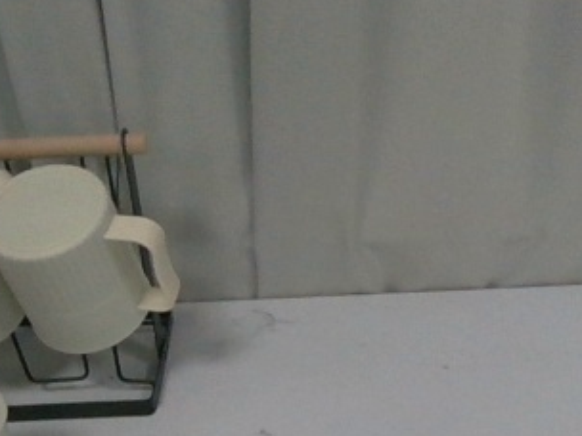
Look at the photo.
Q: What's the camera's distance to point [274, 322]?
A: About 62 cm
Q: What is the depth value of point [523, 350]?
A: About 57 cm
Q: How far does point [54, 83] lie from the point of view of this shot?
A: About 54 cm
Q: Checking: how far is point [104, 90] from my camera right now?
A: About 54 cm
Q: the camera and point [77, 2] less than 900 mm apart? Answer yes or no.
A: Yes
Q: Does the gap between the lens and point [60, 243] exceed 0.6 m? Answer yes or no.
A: No
